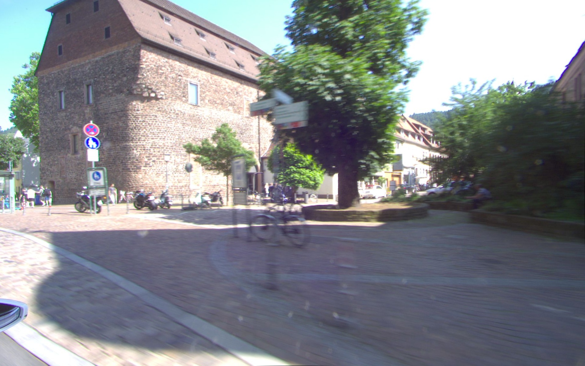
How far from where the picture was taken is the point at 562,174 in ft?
28.7

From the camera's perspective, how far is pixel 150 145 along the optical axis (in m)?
27.9

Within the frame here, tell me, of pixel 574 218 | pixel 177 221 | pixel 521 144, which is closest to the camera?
pixel 574 218

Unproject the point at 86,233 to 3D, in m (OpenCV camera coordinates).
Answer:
(-6.25, 1.31, 9.08)

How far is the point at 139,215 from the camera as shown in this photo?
14124 millimetres

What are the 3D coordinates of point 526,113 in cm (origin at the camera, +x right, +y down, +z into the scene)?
(659, -203, 843)

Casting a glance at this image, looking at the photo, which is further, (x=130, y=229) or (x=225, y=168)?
(x=225, y=168)

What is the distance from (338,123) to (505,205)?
21.9ft

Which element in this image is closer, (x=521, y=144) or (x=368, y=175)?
(x=521, y=144)

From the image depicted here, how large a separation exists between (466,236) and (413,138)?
54461 mm

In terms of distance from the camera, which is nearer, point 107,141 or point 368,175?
point 368,175

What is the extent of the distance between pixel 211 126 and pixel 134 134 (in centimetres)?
779

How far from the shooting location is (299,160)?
26905 mm

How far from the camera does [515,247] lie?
6.22 meters

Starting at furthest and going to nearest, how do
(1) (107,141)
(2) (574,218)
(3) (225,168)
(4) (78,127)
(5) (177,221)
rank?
(4) (78,127), (1) (107,141), (3) (225,168), (5) (177,221), (2) (574,218)

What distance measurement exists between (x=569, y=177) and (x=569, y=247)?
398cm

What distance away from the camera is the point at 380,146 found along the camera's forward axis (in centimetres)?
1250

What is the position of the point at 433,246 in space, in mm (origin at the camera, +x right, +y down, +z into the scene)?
(3072, 1222, 6519)

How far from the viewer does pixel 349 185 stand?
1312 centimetres

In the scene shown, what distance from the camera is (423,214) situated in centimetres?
1159

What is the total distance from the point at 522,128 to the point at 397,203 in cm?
637

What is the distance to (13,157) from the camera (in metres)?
22.8

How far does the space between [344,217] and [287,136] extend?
3828 mm
